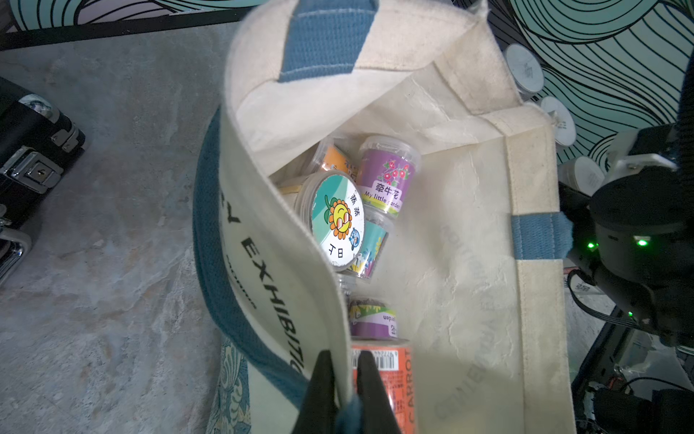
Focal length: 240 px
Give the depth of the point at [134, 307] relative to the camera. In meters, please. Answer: 0.232 m.
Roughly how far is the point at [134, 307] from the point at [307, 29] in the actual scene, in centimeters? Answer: 27.4 cm.
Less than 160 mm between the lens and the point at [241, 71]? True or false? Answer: True.
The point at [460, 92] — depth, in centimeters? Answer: 17.7 cm.
